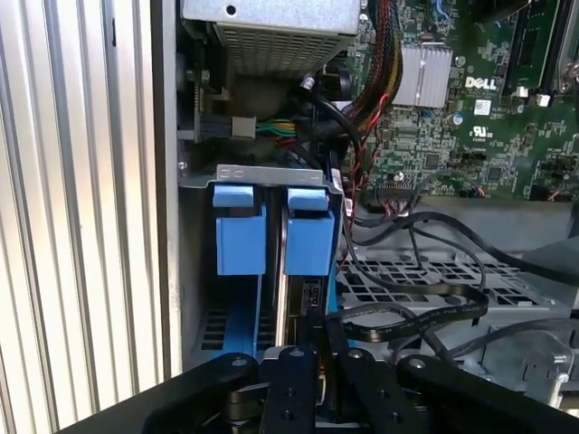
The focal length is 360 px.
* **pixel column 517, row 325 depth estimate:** 22 cm
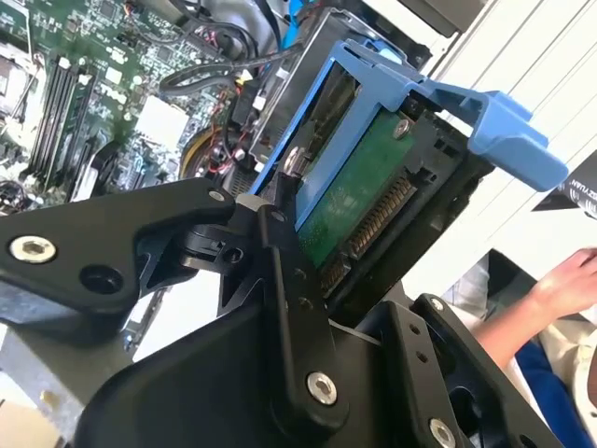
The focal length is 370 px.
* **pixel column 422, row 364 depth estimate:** 9 cm
